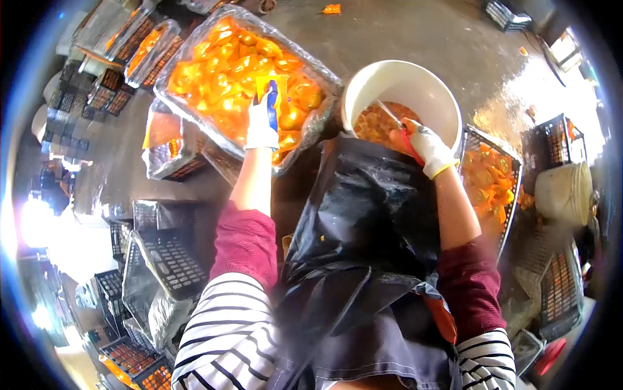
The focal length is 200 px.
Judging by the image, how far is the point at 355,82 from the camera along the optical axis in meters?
0.457

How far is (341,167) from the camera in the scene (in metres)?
0.348

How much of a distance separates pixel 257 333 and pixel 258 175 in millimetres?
268

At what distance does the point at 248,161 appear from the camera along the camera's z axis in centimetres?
35.3

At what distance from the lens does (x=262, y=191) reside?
1.160 feet

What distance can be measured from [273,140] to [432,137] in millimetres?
318

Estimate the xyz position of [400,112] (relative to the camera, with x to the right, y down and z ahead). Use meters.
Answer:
(0.312, -0.273, 0.622)

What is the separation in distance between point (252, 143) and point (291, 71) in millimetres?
293

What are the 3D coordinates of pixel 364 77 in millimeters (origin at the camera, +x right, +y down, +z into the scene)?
(140, -302, 463)

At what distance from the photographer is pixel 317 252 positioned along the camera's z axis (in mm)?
374

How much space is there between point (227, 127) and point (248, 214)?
0.304 m

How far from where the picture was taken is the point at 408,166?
1.139 ft

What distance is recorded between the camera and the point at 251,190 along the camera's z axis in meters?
0.336

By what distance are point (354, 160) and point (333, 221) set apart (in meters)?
0.118

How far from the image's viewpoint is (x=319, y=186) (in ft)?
1.217

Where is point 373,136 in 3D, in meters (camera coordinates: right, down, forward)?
(0.214, -0.186, 0.663)

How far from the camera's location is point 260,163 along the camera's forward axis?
364 mm
